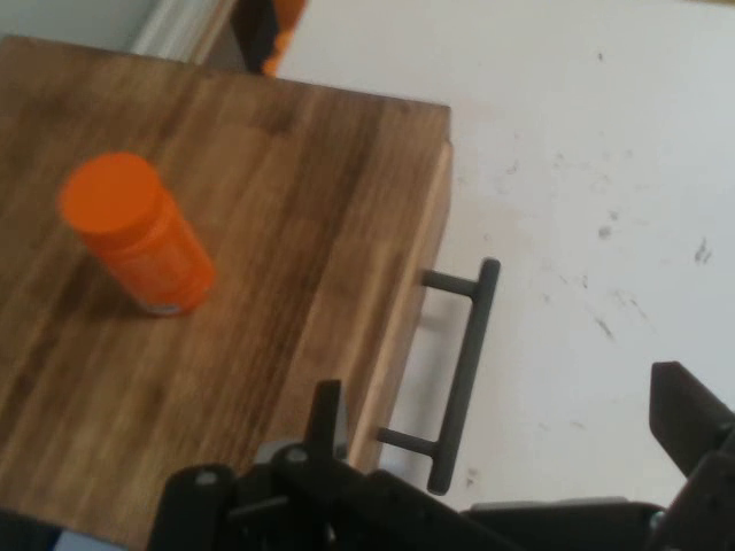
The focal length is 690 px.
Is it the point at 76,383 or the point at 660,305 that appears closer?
the point at 76,383

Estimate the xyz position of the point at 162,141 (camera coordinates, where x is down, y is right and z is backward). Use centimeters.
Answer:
(-10.0, -15.4, -52.4)

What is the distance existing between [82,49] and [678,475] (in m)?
0.573

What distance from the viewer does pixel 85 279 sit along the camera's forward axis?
1.549 ft

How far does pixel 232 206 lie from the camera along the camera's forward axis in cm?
49.3

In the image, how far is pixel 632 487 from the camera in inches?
20.24

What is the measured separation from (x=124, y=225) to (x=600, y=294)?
1.299 ft

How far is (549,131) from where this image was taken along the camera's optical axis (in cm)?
67.2

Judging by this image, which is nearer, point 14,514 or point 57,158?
point 14,514

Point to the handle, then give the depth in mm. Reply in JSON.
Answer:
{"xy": [462, 372], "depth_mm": 500}

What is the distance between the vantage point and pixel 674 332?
569mm

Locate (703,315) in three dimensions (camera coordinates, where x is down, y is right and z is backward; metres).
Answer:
(0.033, 0.275, -0.575)

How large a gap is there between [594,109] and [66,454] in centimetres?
54.9

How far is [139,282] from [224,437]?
10.5cm

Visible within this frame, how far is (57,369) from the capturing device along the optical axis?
0.442 meters

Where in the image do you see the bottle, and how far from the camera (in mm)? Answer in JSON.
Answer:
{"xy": [136, 235], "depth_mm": 373}

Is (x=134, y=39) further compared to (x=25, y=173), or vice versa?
(x=134, y=39)

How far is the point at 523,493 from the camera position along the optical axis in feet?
1.701

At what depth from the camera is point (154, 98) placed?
1.787 feet
